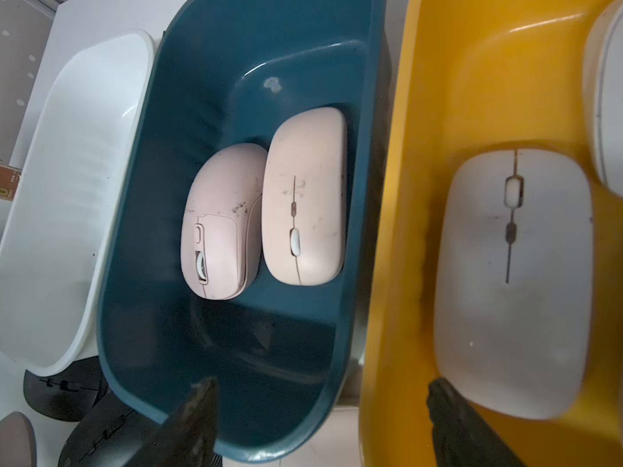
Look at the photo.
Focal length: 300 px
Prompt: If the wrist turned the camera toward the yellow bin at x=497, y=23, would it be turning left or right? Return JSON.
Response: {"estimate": "right"}

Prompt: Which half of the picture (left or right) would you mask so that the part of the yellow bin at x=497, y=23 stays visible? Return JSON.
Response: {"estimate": "left"}

